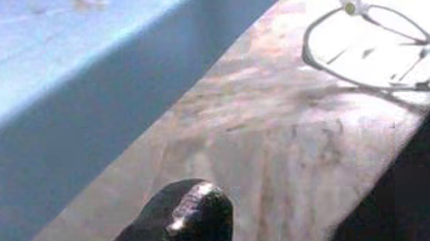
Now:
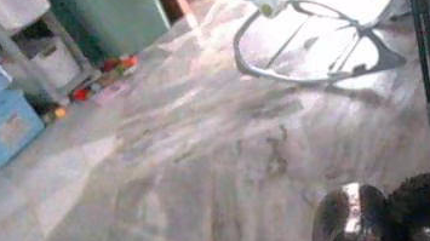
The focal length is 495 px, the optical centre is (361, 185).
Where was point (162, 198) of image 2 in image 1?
[212, 161]
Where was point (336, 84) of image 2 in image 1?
[395, 94]
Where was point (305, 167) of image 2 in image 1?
[359, 163]
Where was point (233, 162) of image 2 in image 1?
[286, 143]
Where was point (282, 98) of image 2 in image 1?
[340, 95]
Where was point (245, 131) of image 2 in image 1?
[300, 117]
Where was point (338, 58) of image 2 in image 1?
[400, 71]
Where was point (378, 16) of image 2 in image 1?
out of view
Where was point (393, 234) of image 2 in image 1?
on the gripper
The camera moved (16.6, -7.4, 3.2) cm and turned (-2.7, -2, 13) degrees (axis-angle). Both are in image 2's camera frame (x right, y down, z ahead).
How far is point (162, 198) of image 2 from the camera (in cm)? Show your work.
Match in image 1: (212, 161)
Lens distortion: small
Corrected for the turn = (212, 161) rotated by (2.7, 2, -13) degrees = (226, 170)
Disparity in x = 226 - 162 = 64 px
Pixels from centre = 226 - 361 = -135 px
Depth = (focal length * move right - pixels from centre * move ahead) / disparity = (495 * 16.6 - (-135) * 3.2) / 64 = (8217 - (-432)) / 64 = 8649 / 64 = 135.1 cm
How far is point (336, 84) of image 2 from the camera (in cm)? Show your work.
Match in image 1: (395, 94)
Lens distortion: small
Corrected for the turn = (395, 94) rotated by (2.7, 2, -13) degrees = (388, 62)
Disparity in x = 388 - 336 = 52 px
Pixels from centre = 388 - 361 = 27 px
Depth = (focal length * move right - pixels from centre * move ahead) / disparity = (495 * 16.6 - 27 * 3.2) / 52 = (8217 - 86.4) / 52 = 8130.6 / 52 = 156.4 cm
